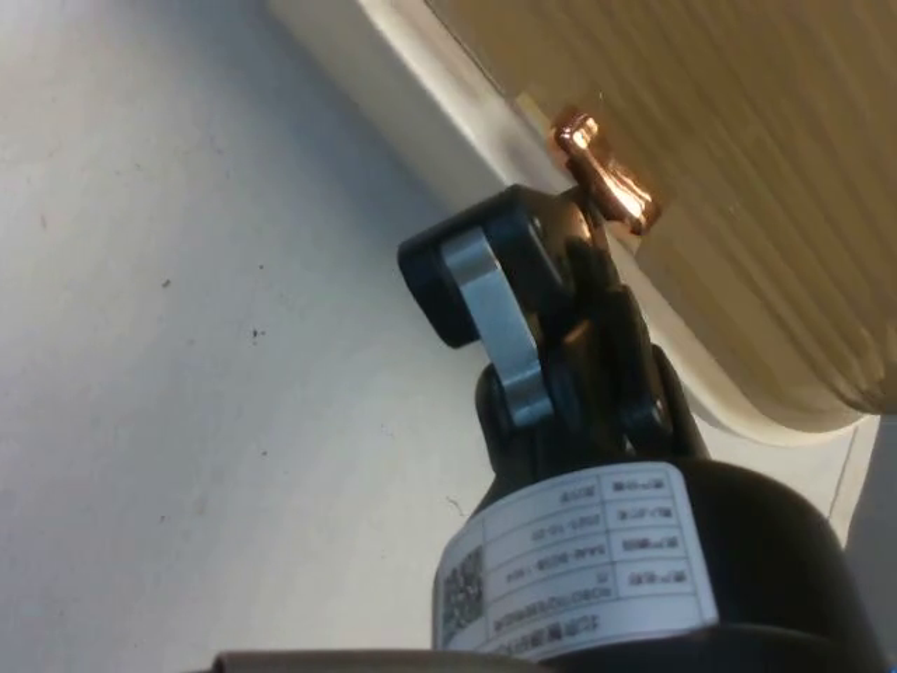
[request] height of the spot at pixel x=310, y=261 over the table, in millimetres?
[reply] 0 millimetres.
